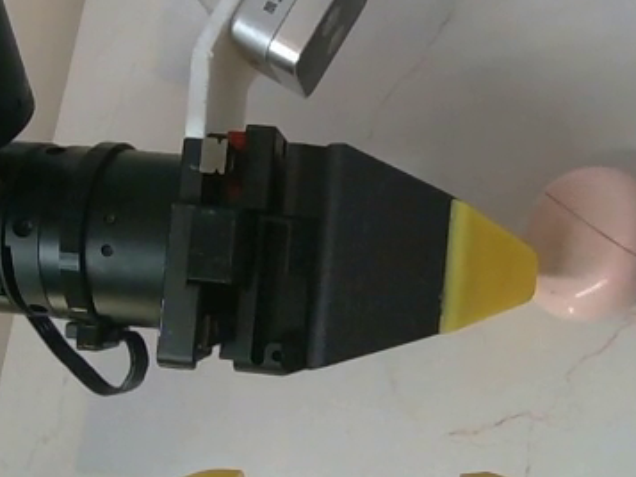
(1) Is the spot at pixel (378,198) out past 8 centimetres from the camera?
Solution: yes
(2) Is the spot at pixel (114,209) out past 40 centimetres from the camera?
Solution: no
(3) Is the spot at pixel (462,397) out past 20 centimetres from the camera?
Solution: yes
(4) Is the spot at pixel (262,152) out past 7 centimetres from the camera?
Solution: yes
